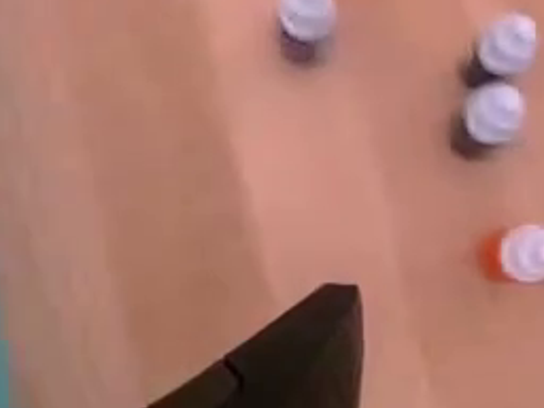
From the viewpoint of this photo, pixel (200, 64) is 24.9 centimeters away.
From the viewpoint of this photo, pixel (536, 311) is 23.1 centimeters away.
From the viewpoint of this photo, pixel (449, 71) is 24.4 centimeters away.
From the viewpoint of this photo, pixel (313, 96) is 24.5 centimeters away.
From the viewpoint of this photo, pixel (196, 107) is 24.7 centimeters away.
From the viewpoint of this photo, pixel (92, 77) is 25.0 centimeters away.
